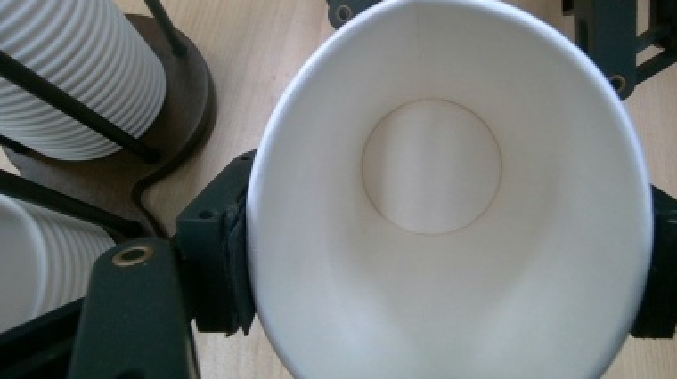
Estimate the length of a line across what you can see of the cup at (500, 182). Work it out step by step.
True size: about 6.9 cm
Edge pixels: (249, 184), (647, 181)
Size in pixels = sqrt((647 - 249)^2 + (184 - 181)^2) = 398 px
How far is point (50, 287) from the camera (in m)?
0.13
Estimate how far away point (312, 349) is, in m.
0.07
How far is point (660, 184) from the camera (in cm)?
22.4
